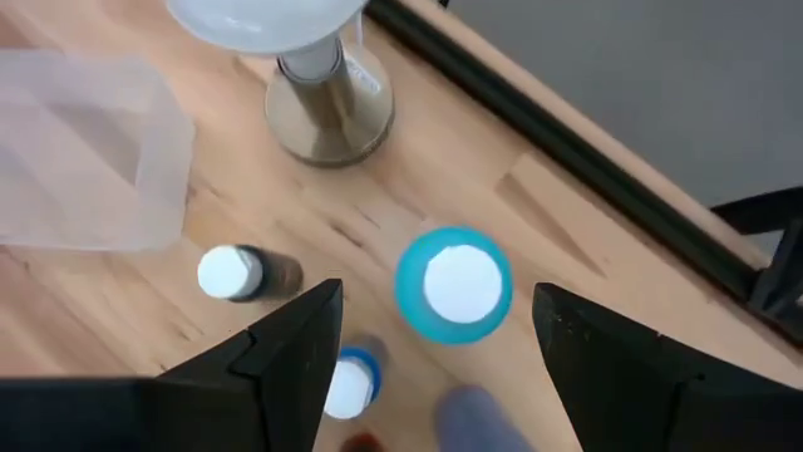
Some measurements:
Input: How far does the arm still need to advance before the fingertips are even with the teal bottle at (454,283)? Answer in inches.
Output: 1.3 inches
Input: Determine the left-right offset of the teal bottle at (454,283) from the fingertips. Answer in inches.
Output: right by 0.3 inches
